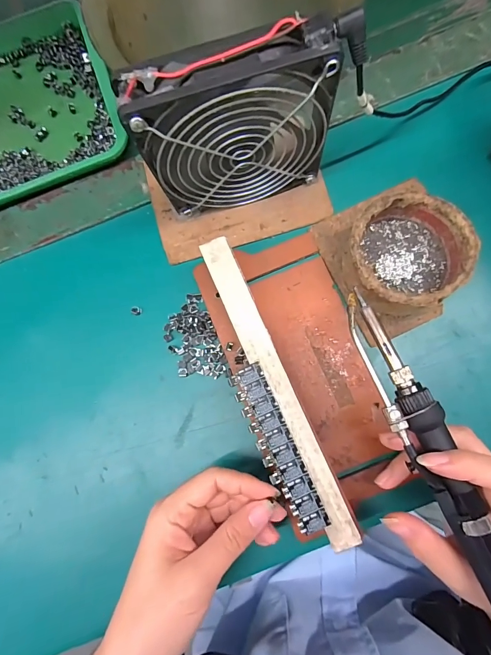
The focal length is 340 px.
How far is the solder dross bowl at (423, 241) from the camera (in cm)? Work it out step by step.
Edges: (350, 247), (480, 247)
Physical size ≈ 9.6 cm
Size in the image = 480 − 350 = 130 px
Depth = focal length × physical size / size in the image = 340 × 9.6 / 130 = 25.1 cm
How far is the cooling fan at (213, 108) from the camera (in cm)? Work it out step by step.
Edges: (122, 124), (342, 56)
Physical size ≈ 15.5 cm
Size in the image = √((342 − 122)² + (124 − 56)²) = 230 px
Depth = focal length × physical size / size in the image = 340 × 15.5 / 230 = 22.9 cm
